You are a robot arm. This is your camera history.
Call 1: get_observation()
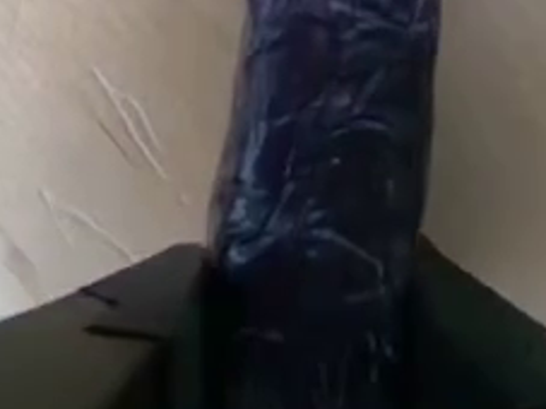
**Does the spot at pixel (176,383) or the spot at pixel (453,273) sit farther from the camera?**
the spot at pixel (453,273)

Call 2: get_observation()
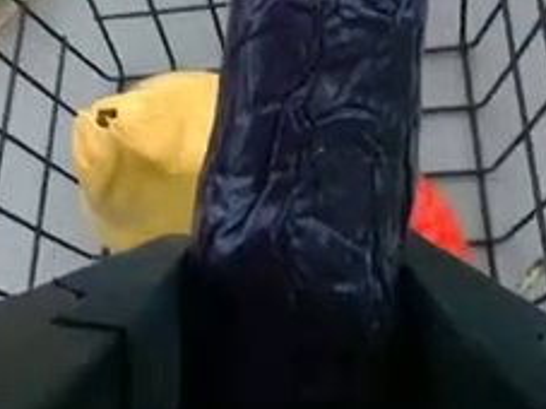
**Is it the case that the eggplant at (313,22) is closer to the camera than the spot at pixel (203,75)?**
yes

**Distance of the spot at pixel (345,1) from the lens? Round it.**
8 centimetres

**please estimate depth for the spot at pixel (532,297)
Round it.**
28 centimetres

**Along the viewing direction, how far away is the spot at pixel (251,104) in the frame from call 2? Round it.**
9 centimetres

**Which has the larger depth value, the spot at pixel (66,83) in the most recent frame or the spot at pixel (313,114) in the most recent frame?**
the spot at pixel (66,83) in the most recent frame

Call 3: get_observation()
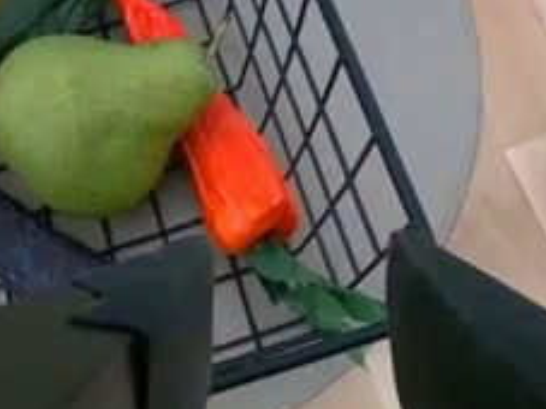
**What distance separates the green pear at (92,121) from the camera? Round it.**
29 centimetres

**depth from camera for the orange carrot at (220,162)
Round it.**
32 centimetres

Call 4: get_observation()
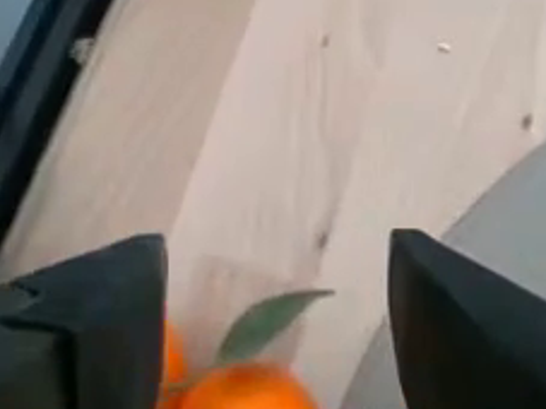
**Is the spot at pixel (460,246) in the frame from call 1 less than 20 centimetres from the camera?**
yes

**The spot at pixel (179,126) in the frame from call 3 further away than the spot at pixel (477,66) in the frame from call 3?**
no

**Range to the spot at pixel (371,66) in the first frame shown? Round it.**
8 centimetres

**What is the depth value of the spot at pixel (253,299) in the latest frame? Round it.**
23 centimetres

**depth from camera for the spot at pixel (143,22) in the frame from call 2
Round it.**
36 centimetres

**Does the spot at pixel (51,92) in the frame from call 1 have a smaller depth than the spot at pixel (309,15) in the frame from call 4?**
yes

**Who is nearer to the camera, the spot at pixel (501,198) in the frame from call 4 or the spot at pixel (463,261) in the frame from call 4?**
the spot at pixel (463,261) in the frame from call 4

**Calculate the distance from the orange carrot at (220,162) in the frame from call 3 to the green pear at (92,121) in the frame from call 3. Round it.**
6 centimetres

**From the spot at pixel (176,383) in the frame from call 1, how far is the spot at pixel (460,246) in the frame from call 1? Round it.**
5 centimetres

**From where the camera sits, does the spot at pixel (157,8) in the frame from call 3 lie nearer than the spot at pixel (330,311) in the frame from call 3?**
no

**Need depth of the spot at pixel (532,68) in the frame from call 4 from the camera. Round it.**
25 centimetres

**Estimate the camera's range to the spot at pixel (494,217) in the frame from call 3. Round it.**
35 centimetres

